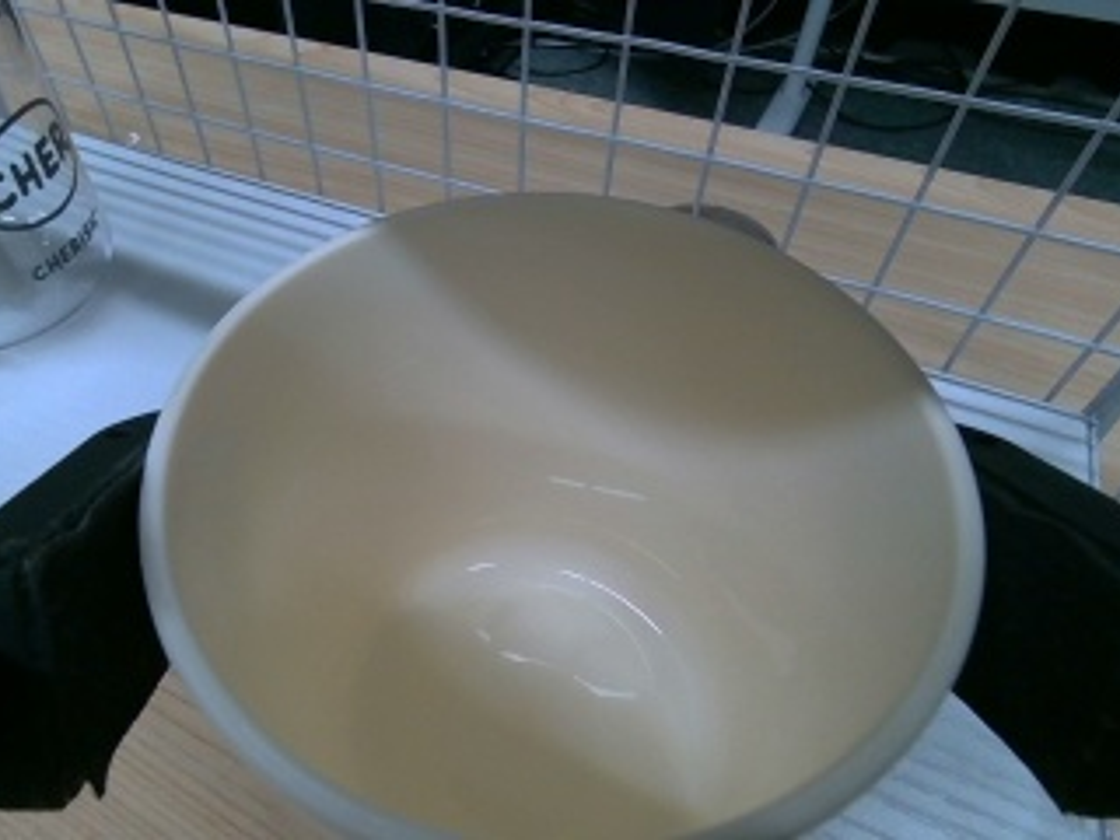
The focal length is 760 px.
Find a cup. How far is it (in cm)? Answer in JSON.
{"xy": [558, 526], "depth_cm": 12.5}
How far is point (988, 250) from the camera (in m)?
0.26
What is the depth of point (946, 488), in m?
0.07
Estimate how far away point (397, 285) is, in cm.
9.8
